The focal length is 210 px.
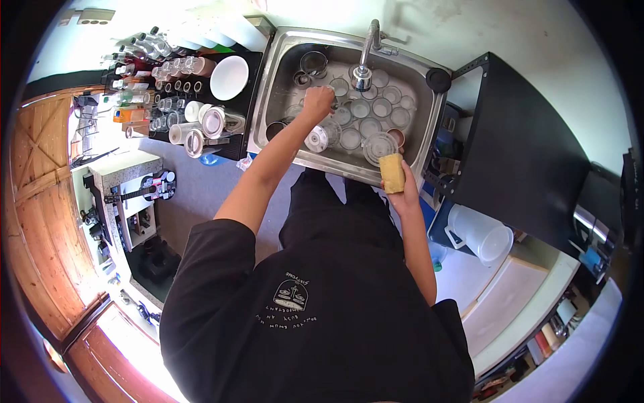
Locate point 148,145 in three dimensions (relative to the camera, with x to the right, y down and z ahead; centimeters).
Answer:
(-208.6, -65.4, 173.8)

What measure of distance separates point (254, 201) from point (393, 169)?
375mm

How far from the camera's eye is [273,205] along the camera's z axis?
173.1 centimetres

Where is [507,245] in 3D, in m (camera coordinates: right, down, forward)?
(0.577, 0.140, 0.437)

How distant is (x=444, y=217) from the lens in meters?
0.687

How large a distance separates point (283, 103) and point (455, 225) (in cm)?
81.0

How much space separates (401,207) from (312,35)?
0.625 m

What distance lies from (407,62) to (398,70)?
6.1 cm

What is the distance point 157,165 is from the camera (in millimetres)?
1624

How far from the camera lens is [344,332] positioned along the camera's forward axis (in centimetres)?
20.9

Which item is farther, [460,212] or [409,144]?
[409,144]

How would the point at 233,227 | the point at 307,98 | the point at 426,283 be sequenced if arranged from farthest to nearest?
the point at 307,98, the point at 426,283, the point at 233,227

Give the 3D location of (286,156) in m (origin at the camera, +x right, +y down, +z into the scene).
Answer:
(-0.071, -0.087, 0.398)

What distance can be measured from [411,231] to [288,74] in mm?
710

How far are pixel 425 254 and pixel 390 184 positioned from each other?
0.693ft

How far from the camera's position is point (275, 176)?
1.244 feet

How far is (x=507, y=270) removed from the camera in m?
0.638

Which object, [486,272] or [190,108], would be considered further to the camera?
[486,272]

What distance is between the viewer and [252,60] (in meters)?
0.554

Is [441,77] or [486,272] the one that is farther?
[486,272]

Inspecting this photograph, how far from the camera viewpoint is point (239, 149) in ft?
2.262

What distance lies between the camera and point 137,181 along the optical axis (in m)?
1.346

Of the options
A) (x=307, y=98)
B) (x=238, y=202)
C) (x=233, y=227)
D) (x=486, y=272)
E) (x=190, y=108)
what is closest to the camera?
(x=233, y=227)
